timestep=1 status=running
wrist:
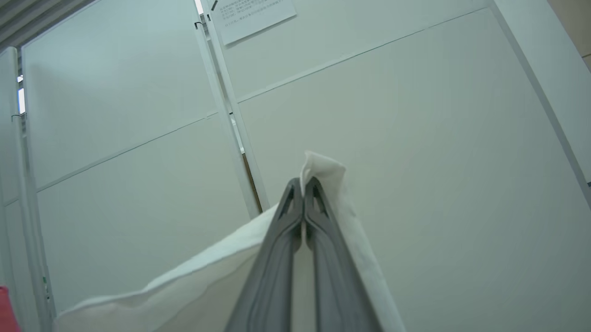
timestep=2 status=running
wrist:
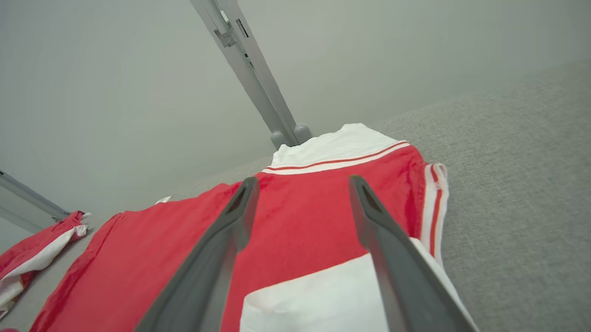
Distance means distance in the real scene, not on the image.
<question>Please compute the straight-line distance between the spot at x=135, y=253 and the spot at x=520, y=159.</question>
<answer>Roughly 387 millimetres.</answer>
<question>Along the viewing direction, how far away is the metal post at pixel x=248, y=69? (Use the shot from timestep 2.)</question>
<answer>Its depth is about 507 millimetres.</answer>
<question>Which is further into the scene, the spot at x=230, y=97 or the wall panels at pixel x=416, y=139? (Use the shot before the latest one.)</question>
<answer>The spot at x=230, y=97 is further away.</answer>
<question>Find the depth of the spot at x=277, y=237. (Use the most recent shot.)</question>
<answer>Its depth is about 199 millimetres.</answer>
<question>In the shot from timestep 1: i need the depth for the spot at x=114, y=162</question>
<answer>The depth is 931 millimetres.</answer>
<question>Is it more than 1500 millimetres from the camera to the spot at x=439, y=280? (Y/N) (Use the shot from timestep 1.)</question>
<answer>N</answer>
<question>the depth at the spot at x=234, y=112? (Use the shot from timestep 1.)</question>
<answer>Depth: 864 millimetres.</answer>
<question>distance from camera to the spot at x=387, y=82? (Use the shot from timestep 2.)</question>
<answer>Around 507 millimetres.</answer>
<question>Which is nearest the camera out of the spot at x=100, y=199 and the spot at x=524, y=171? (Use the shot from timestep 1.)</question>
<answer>The spot at x=524, y=171 is closer to the camera.</answer>
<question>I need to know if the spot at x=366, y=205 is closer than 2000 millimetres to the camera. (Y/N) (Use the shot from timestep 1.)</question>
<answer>Y</answer>
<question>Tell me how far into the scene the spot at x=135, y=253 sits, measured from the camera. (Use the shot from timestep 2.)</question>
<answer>264 millimetres or so.</answer>
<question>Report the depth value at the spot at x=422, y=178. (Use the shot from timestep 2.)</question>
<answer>Roughly 168 millimetres.</answer>
